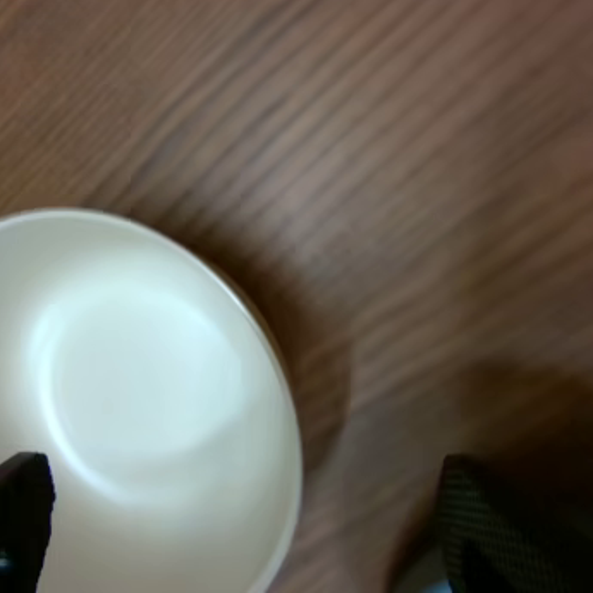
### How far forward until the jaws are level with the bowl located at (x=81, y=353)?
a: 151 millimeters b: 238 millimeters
a: 151 millimeters

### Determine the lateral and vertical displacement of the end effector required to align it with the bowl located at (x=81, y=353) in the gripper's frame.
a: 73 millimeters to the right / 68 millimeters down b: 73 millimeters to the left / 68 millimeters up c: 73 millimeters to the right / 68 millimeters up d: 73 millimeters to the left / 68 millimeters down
d: 73 millimeters to the left / 68 millimeters down

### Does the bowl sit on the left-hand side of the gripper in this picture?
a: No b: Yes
b: Yes

